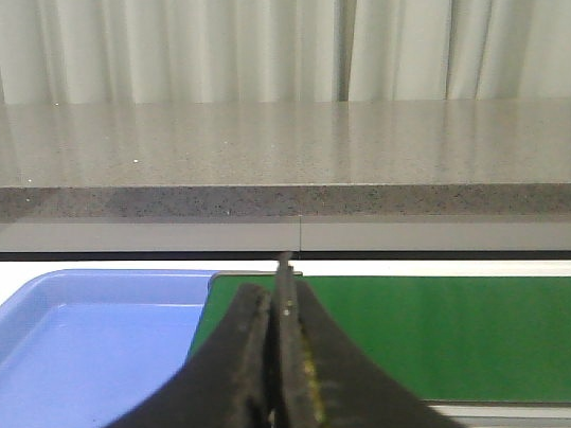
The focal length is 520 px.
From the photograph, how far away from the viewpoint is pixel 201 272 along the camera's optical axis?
0.524 meters

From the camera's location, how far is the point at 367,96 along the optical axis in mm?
1164

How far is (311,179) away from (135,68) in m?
0.714

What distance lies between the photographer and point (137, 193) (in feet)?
1.971

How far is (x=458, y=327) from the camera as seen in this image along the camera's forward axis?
1.226 feet

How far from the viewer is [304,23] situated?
1.120m

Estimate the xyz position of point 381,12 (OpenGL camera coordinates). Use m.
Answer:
(0.205, 0.429, -1.101)

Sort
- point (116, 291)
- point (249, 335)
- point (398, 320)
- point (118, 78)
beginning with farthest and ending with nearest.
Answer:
point (118, 78)
point (116, 291)
point (398, 320)
point (249, 335)

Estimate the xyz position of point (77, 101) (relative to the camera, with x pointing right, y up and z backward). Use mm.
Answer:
(-474, 258, -1172)

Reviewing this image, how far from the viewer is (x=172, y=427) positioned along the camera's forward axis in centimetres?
6.5

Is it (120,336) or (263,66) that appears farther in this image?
(263,66)

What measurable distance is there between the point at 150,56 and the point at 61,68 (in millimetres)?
193

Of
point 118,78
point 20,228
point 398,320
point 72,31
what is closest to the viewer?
point 398,320

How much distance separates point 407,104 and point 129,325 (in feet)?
2.660

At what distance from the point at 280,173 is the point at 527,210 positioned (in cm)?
28.4

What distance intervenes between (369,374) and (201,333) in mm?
318

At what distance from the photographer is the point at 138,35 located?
1108 mm

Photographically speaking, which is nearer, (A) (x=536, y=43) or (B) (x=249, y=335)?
(B) (x=249, y=335)

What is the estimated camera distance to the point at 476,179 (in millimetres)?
597

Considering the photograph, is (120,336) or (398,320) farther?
(120,336)

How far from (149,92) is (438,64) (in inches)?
25.39

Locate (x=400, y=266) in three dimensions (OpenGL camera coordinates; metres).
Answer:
(0.132, -0.060, -0.603)

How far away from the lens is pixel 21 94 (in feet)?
3.686
